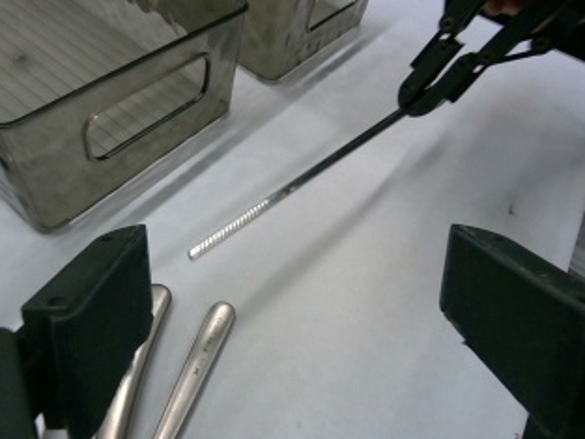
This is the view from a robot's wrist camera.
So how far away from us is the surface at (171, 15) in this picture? around 26.4 cm
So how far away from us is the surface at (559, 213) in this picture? around 30.2 cm
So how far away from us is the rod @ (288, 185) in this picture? around 24.9 cm
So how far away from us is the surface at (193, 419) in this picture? around 17.2 cm
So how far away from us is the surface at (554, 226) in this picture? around 29.3 cm
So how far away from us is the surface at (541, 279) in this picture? around 7.4 cm
